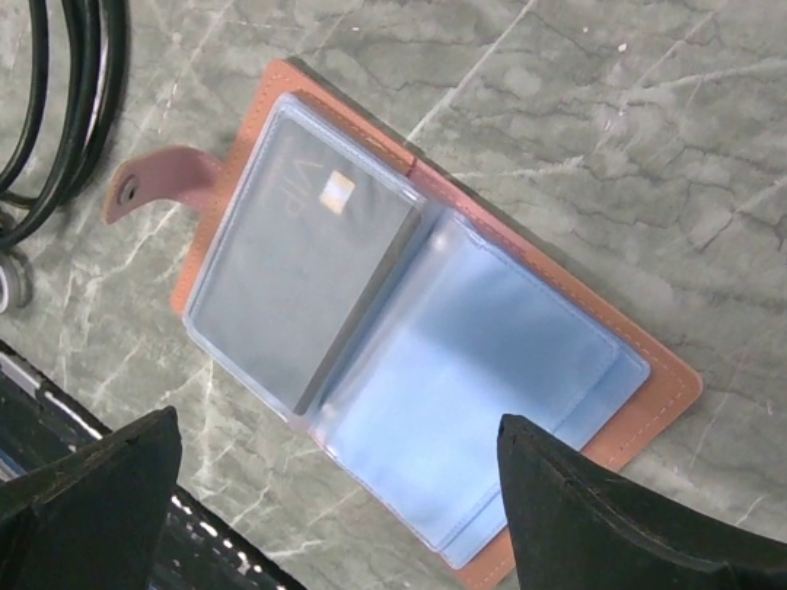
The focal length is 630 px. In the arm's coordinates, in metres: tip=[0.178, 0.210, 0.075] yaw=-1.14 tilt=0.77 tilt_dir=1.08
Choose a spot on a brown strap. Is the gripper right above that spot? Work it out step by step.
Brown strap: pixel (174, 174)
Spot straight below the gripper: (432, 363)
Error right in the image ≈ -0.094 m
Error up in the image ≈ 0.056 m
Image right, in the arm's axes = (cos(yaw), sin(yaw)) = (cos(-1.14), sin(-1.14)) = (0.418, -0.909)
Image up, in the arm's axes = (-sin(yaw), cos(yaw)) = (0.909, 0.418)
Move = error right · image right + error up · image up = -0.094 · (0.418, -0.909) + 0.056 · (0.909, 0.418) = (0.012, 0.109) m
Goal = tip + move = (0.178, 0.210) + (0.012, 0.109) = (0.190, 0.319) m
Distance to move = √(0.012² + 0.109²) = 0.110 m
Lined up (within 0.02 m)? 0.110 ≥ 0.02, so no
